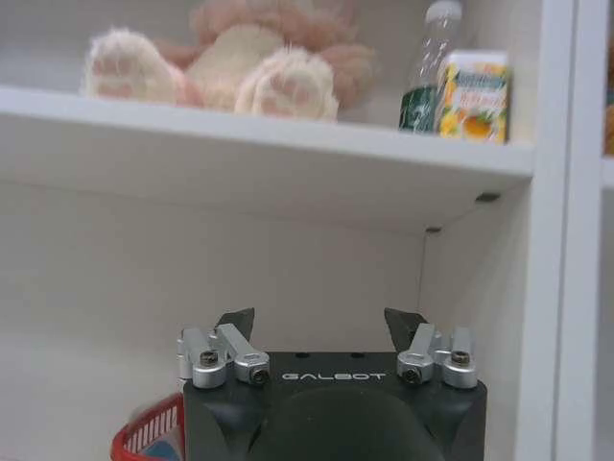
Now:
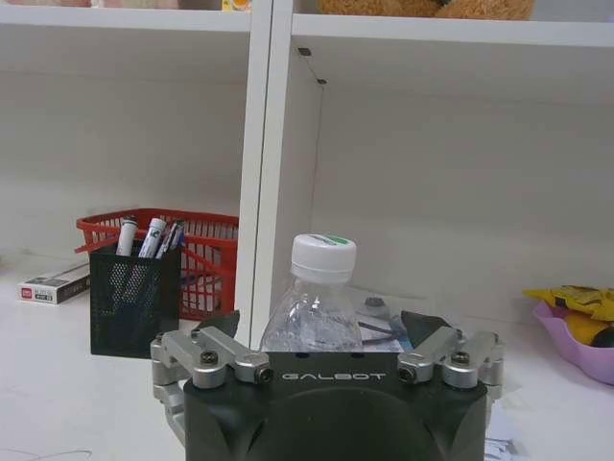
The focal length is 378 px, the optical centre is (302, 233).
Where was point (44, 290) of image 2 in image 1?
out of view
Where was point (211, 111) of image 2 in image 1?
[305, 259]
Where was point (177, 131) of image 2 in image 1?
[253, 280]
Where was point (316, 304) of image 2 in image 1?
out of view
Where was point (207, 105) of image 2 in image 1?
[300, 250]
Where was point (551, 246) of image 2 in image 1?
out of view
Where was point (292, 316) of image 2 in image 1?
out of view
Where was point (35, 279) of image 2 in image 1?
out of view
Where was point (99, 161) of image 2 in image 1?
[126, 313]
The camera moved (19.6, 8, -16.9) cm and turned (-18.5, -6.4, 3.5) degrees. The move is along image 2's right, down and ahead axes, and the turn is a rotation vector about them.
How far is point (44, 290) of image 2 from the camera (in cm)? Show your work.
Match in image 1: out of view, so can't triangulate
Estimated depth ≈ 50.0 cm
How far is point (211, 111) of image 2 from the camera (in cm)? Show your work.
Match in image 1: (305, 259)
Lens distortion: small
Without the rotation = (305, 259) rotated by (18.5, 6.4, -3.5) degrees = (346, 133)
Parallax in x = 346 - 211 = 135 px
Pixels from centre = 346 - 302 = 44 px
Depth = (focal length * move right - pixels from centre * move ahead) / parallax = (378 * 19.6 - 44 * (-16.9)) / 135 = (7408.8 - (-743.6)) / 135 = 8152.4 / 135 = 60.4 cm
